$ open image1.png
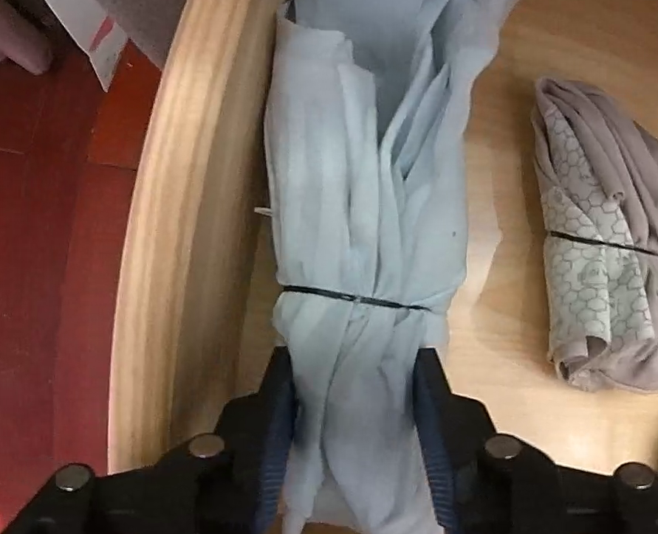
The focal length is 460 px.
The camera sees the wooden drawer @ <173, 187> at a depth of 3.4 in.
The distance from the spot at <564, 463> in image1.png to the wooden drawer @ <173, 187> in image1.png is 6.9 in.
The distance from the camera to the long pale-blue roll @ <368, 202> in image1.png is 3.9 in.
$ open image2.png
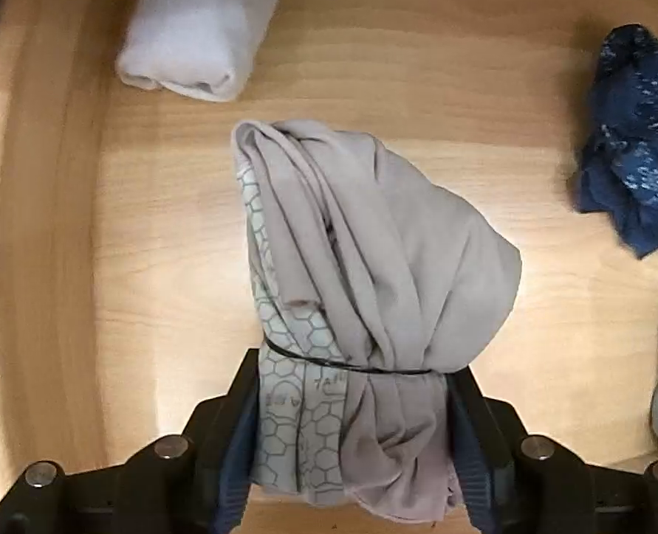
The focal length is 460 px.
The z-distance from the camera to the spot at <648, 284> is 6.9 in.
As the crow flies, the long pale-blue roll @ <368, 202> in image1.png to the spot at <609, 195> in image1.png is 2.9 in.
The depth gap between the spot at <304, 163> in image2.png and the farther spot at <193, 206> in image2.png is 3.0 in.
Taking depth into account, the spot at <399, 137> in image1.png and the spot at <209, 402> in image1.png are 3.3 in apart.
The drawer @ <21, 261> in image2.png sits 5.1 in from the camera.
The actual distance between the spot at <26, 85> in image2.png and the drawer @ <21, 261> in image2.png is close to 2.3 in.
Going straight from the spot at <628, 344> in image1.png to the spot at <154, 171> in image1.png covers 5.1 in.
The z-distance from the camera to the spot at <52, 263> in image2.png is 5.8 in.
